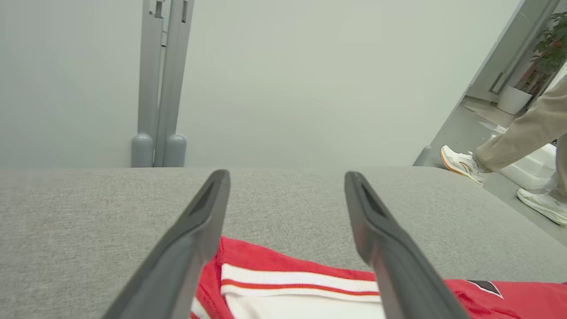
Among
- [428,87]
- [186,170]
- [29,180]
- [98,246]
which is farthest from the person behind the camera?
[428,87]

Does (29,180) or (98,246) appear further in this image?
(29,180)

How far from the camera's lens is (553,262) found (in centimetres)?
37.6

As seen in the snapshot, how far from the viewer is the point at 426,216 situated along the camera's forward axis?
14.51 inches

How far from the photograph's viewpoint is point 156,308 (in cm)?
5.9

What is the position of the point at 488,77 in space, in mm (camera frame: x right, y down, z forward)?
(2832, -1136, 3844)

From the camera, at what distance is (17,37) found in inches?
15.44

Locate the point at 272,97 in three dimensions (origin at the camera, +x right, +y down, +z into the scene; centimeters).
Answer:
(-2.6, -14.5, 65.5)

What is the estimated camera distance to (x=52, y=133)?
0.49 m

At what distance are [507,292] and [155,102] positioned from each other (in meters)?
0.59

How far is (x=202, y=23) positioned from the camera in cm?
49.9

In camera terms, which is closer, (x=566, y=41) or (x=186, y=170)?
(x=186, y=170)

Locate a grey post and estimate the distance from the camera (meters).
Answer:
[153,83], 0.519 meters

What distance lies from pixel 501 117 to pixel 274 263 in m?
4.63

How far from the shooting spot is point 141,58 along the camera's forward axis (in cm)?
48.6

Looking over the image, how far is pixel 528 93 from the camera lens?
3.73 metres

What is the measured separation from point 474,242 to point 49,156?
709 millimetres

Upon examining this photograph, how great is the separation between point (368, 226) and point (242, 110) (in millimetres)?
585
